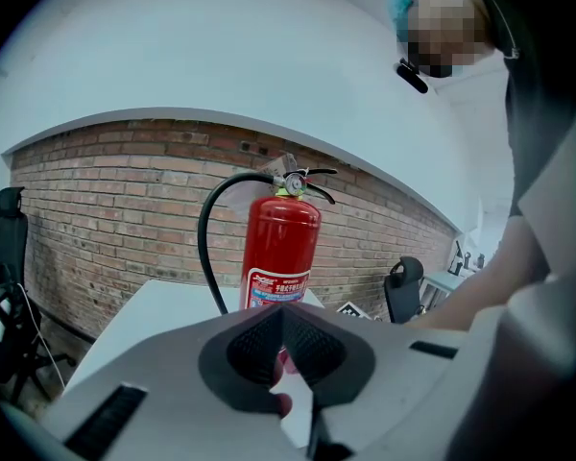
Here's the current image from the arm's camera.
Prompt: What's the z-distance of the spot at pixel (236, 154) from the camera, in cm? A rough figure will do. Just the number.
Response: 53

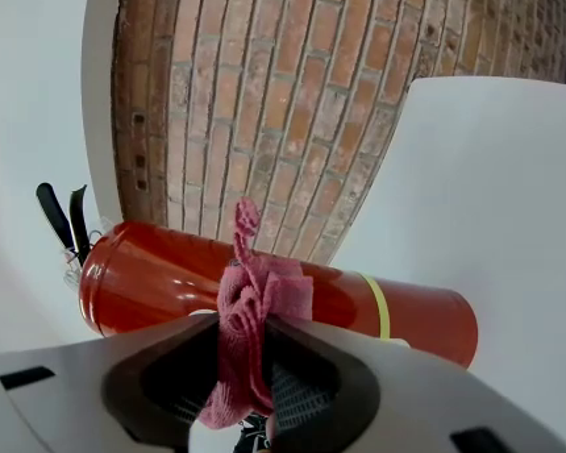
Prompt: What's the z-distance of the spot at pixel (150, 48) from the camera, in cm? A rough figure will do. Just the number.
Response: 30

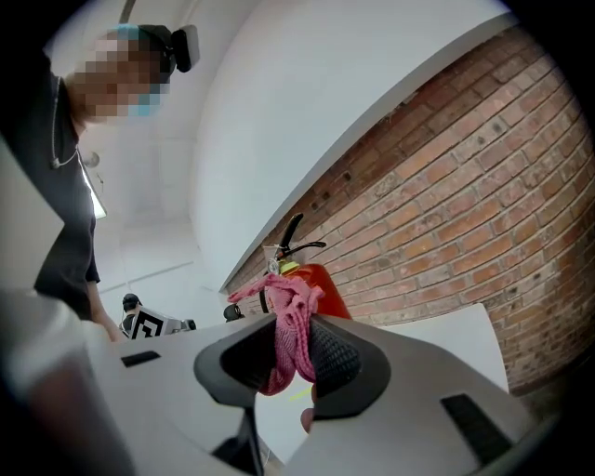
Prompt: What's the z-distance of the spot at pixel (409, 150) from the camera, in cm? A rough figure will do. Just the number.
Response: 32

